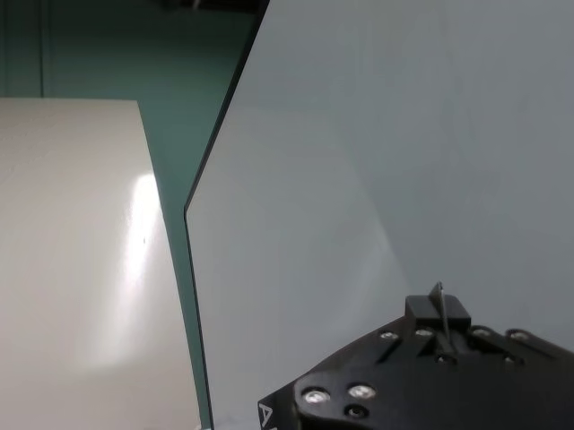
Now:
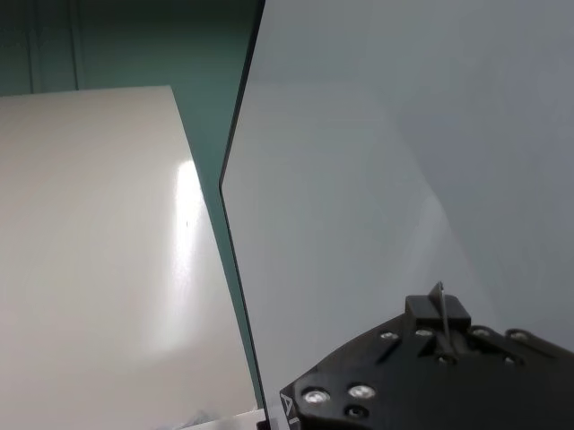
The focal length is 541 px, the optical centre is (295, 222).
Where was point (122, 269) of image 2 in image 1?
[74, 281]
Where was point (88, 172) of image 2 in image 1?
[46, 181]
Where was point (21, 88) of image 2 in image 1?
out of view
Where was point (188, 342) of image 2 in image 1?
[136, 359]
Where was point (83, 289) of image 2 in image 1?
[33, 300]
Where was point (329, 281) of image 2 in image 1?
[284, 319]
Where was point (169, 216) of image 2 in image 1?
[126, 231]
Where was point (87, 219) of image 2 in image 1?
[42, 229]
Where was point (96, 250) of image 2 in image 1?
[49, 261]
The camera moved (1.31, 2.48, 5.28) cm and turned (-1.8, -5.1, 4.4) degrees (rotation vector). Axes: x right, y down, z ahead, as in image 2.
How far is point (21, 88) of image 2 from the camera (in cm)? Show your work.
Same point in image 1: out of view, so can't triangulate
Estimated depth ≈ 171.3 cm
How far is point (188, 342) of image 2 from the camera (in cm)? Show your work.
Same point in image 1: (136, 359)
Lens distortion: small
With the camera's turn undone = (136, 359) rotated by (1.8, 5.1, -4.4) degrees = (198, 348)
Shift in x = 198 - 188 = 10 px
Pixels from centre = 198 - 295 = -97 px
Depth = (focal length · move right - pixels from centre · move ahead) / shift = (541 · 1.31 - (-97) · 5.28) / 10 = (708.71 - (-512.16)) / 10 = 1220.87 / 10 = 122.1 cm
